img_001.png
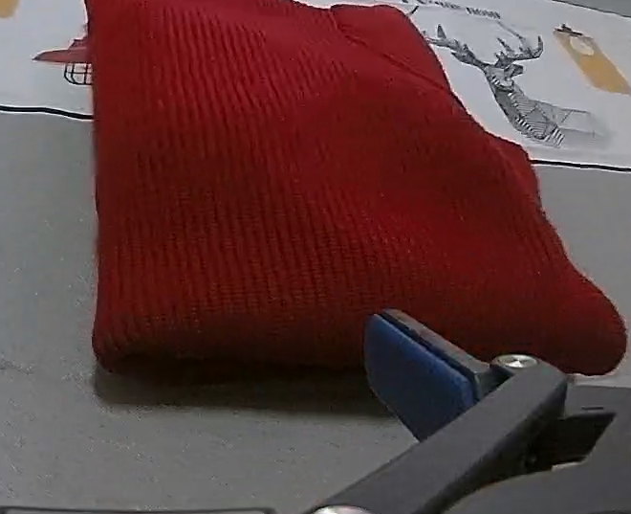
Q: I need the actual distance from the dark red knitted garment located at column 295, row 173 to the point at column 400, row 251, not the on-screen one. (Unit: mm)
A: The distance of the dark red knitted garment located at column 295, row 173 from the point at column 400, row 251 is about 61 mm.
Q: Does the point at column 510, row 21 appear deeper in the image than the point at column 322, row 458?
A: yes
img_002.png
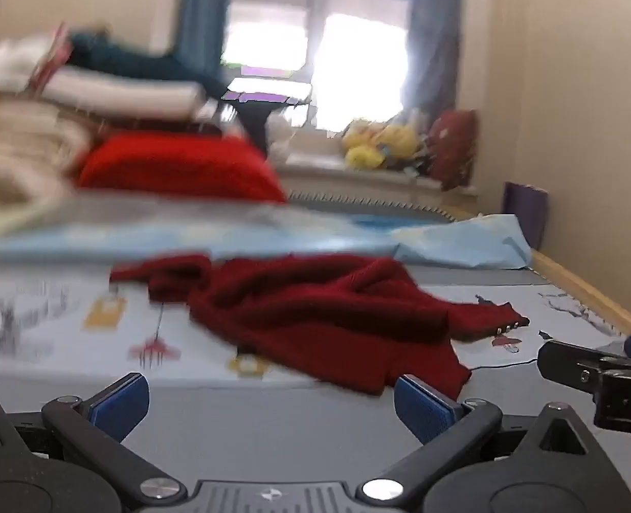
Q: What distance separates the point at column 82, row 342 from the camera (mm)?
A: The camera is separated from the point at column 82, row 342 by 471 mm.
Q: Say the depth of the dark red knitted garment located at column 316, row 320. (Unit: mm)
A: The depth of the dark red knitted garment located at column 316, row 320 is 565 mm.
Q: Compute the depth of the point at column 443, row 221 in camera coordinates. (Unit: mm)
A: The point at column 443, row 221 is at a depth of 1515 mm.
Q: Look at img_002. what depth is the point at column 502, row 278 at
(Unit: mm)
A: The point at column 502, row 278 is at a depth of 977 mm.
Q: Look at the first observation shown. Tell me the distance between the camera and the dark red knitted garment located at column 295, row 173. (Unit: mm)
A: The dark red knitted garment located at column 295, row 173 is at a depth of 329 mm.
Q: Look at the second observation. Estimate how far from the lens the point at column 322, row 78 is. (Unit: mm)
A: The estimated depth of the point at column 322, row 78 from the camera is 2239 mm.
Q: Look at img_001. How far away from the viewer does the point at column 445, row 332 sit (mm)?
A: Looking through the camera, the point at column 445, row 332 is about 313 mm away.
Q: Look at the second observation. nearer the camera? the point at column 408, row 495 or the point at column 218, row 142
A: The nearer to the camera, of the point at column 408, row 495 and the point at column 218, row 142, is the point at column 408, row 495.
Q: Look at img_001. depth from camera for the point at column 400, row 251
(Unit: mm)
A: The depth of the point at column 400, row 251 is 319 mm.
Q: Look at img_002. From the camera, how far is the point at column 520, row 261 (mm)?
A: Along the camera's viewing axis, the point at column 520, row 261 is 1071 mm out.
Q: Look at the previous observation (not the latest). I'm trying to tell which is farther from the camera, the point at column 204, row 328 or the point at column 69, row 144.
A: Ranking the point at column 204, row 328 and the point at column 69, row 144 by depth, the farther comes out as the point at column 69, row 144.
